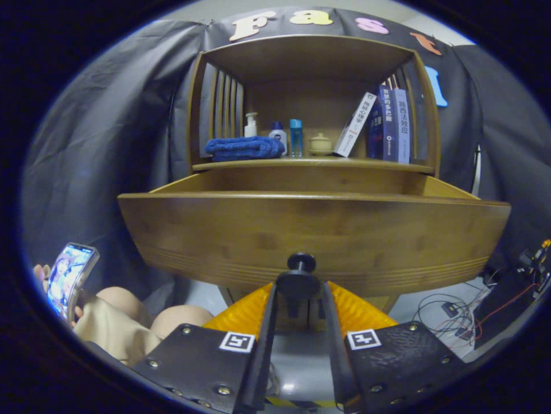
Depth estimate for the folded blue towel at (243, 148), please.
Around 41.0 cm
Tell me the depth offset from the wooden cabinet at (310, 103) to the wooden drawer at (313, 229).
Around -44.6 cm
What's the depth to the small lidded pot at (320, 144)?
Around 53.8 cm
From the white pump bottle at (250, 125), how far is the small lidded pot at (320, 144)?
Around 25.6 cm
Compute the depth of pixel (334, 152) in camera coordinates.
Around 53.6 cm
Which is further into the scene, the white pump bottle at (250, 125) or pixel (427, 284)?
The white pump bottle at (250, 125)
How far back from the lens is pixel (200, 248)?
Around 18.5 cm
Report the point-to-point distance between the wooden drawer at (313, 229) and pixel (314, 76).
Around 69.6 cm
